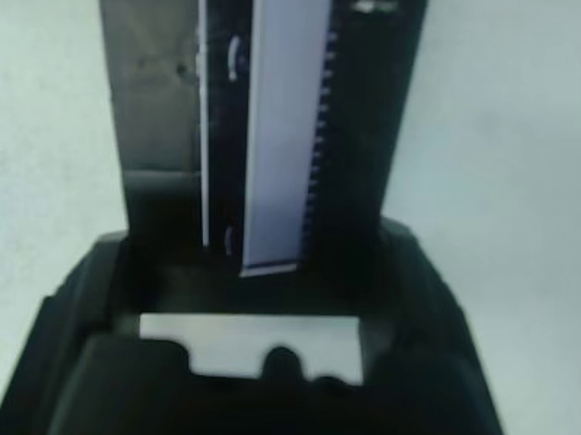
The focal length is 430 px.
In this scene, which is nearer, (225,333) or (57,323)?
(57,323)

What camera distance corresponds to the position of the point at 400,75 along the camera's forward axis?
0.086 metres

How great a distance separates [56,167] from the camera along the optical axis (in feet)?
0.388

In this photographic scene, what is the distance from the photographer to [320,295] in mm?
103

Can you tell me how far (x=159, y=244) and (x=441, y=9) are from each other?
108 millimetres

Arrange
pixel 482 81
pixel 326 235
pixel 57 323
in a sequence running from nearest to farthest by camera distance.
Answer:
1. pixel 57 323
2. pixel 326 235
3. pixel 482 81

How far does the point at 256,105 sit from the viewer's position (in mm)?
84

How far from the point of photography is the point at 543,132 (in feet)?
0.500

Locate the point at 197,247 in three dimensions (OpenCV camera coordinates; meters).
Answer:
(-0.021, 0.007, 0.094)

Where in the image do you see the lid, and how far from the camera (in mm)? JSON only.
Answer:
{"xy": [264, 75], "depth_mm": 82}

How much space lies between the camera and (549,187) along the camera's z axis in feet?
0.511

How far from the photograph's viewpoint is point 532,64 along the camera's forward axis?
148 mm

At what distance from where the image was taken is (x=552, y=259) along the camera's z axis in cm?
16.0

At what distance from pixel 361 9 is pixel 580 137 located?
115mm

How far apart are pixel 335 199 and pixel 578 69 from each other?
11.2 cm

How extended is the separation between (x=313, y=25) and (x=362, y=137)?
0.023m

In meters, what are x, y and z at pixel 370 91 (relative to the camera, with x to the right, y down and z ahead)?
(0.015, -0.024, 0.086)

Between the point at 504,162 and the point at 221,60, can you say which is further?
the point at 504,162
